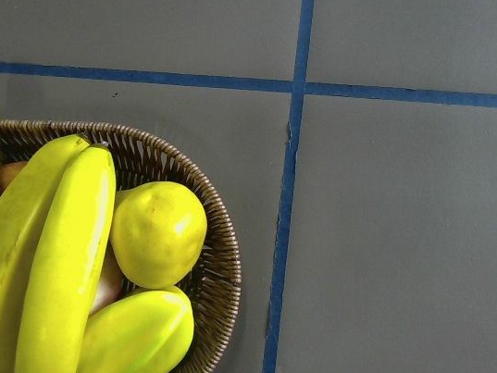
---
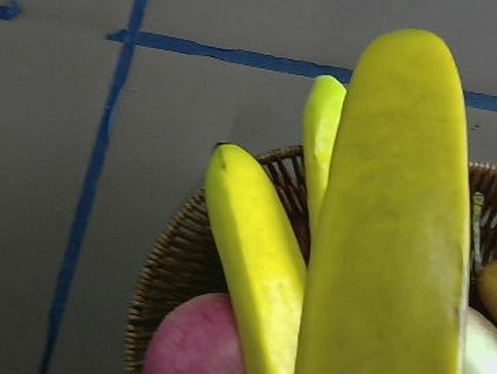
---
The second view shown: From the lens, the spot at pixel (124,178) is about forty-four centimetres away.
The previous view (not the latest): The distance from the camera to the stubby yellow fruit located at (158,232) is twenty-eight centimetres.
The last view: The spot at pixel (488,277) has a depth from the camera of thirty-five centimetres.
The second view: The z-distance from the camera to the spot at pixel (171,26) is forty-four centimetres.
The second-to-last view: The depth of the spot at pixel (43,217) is twenty-nine centimetres.
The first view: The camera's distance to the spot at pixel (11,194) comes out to twenty-nine centimetres.
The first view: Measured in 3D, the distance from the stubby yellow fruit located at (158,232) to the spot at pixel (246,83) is fifteen centimetres.
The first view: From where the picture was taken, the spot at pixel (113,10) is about thirty-eight centimetres away.
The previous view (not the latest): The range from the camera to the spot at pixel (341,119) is thirty-four centimetres.
